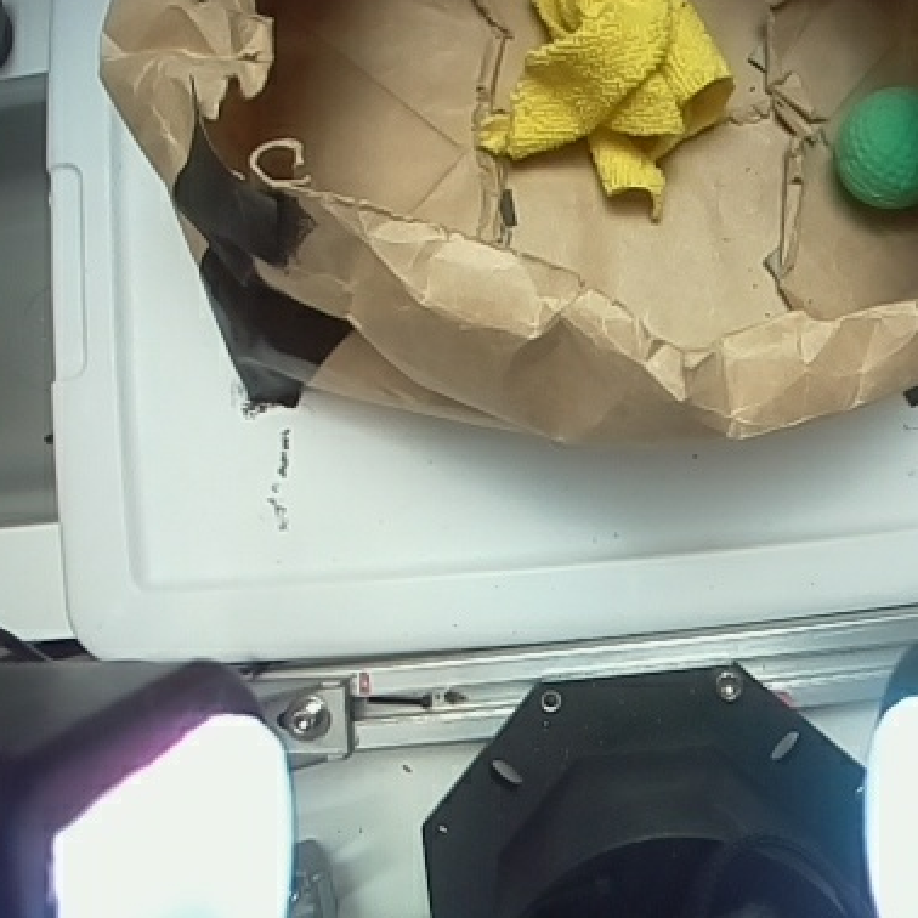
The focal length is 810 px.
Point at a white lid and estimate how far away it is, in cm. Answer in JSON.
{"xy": [540, 537], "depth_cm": 28.5}
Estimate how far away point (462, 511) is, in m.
0.287
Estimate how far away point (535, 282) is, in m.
0.179
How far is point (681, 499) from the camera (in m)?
0.286
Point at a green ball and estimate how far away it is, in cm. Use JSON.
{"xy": [892, 151], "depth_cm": 26.3}
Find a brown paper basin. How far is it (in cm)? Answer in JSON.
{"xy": [540, 341], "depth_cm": 18.0}
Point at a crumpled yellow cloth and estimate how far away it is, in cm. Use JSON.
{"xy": [608, 57], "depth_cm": 24.8}
